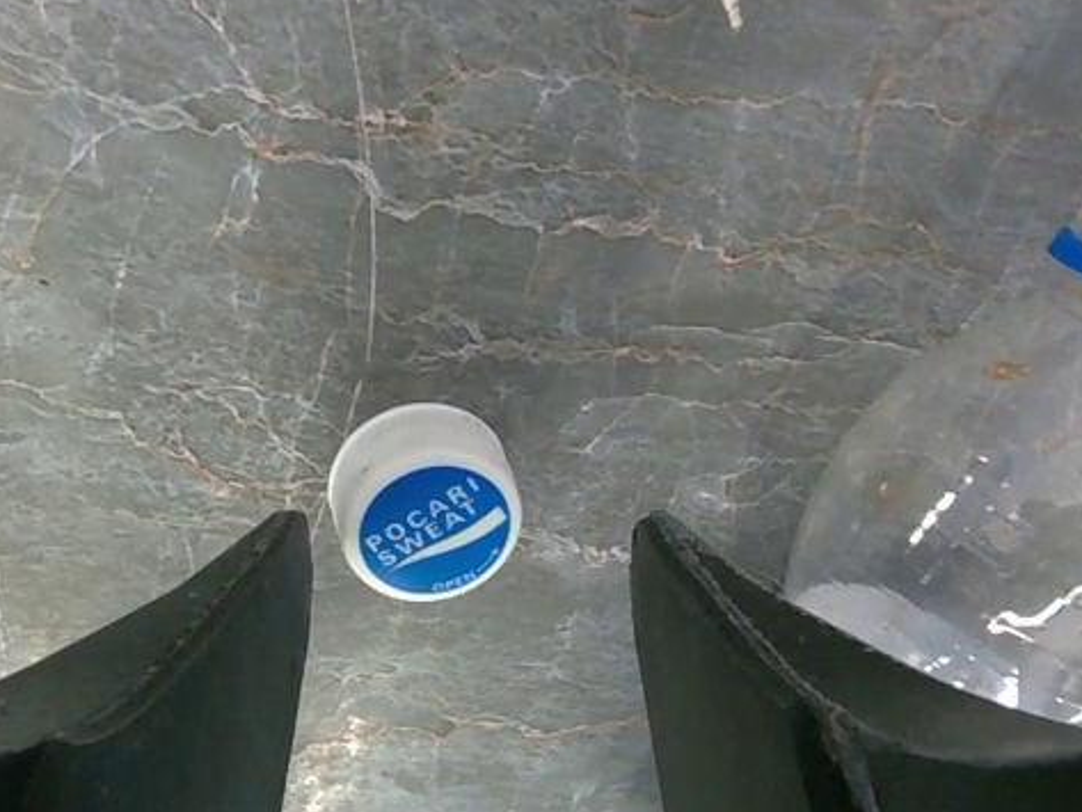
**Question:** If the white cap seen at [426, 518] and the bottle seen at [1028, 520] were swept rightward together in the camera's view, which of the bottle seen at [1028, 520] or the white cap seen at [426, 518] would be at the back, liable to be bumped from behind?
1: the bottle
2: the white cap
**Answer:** 2

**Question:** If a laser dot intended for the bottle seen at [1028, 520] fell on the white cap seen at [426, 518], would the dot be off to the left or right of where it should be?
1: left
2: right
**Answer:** 1

